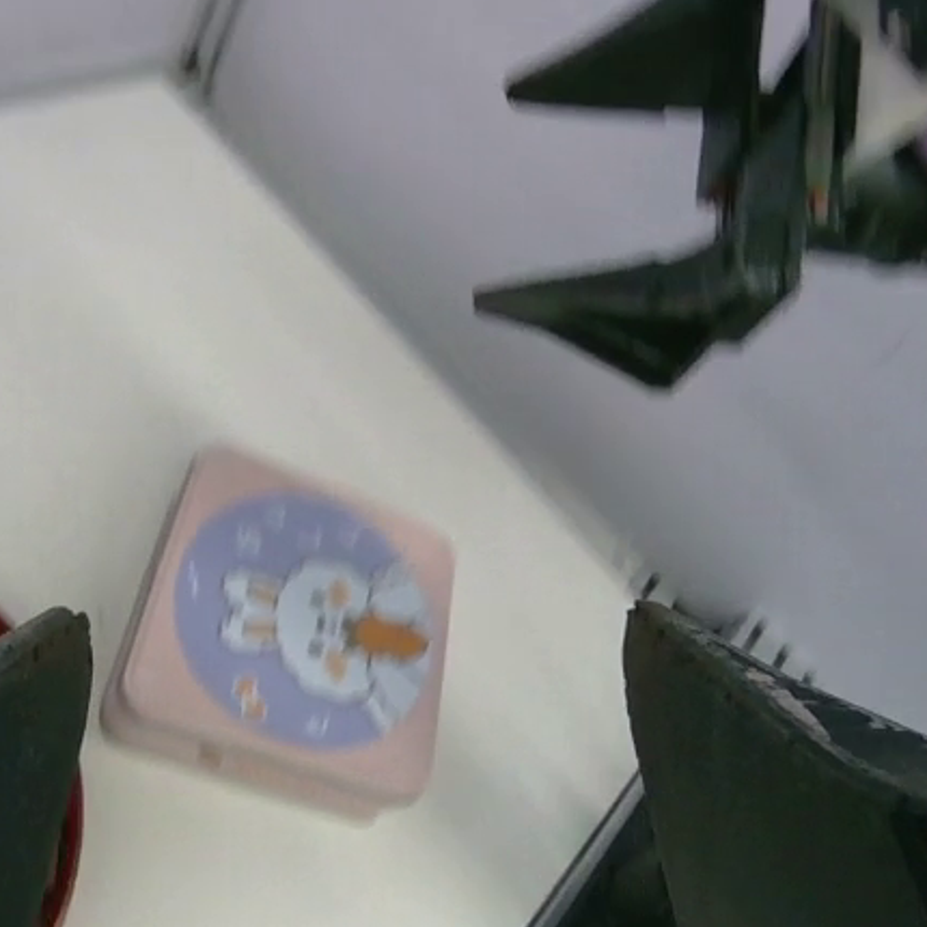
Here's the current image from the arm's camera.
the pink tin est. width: 7.2 inches
